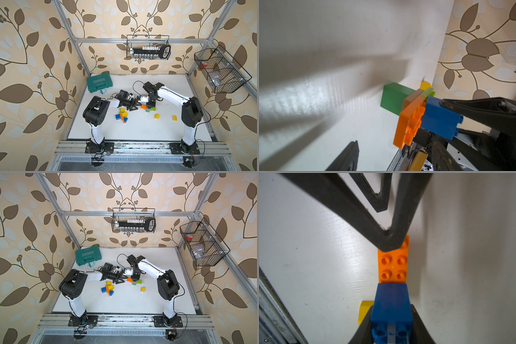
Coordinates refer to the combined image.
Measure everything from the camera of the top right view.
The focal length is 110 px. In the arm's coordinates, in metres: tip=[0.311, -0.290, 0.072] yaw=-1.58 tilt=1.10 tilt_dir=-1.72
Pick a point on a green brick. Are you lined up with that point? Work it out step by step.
Green brick: at (393, 99)
Spot straight below the gripper: (347, 121)
Gap right in the image ~ 0.062 m
Gap up in the image ~ -0.014 m (measured in the arm's xy plane; from this camera angle, the point appears above the landing spot)
Image right, in the arm's axes = (cos(yaw), sin(yaw)) = (cos(-1.58), sin(-1.58)) = (-0.009, -1.000)
Image up, in the arm's axes = (-sin(yaw), cos(yaw)) = (1.000, -0.009)
Move = gap right * image right + gap up * image up = 0.062 * (-0.009, -1.000) + (-0.014) * (1.000, -0.009) = (-0.015, -0.062) m
Target = tip + move = (0.311, -0.290) + (-0.015, -0.062) = (0.296, -0.352) m
Distance to move = sqrt((-0.015)**2 + (-0.062)**2) = 0.064 m
Lined up (within 0.02 m)? 0.064 >= 0.02, so no
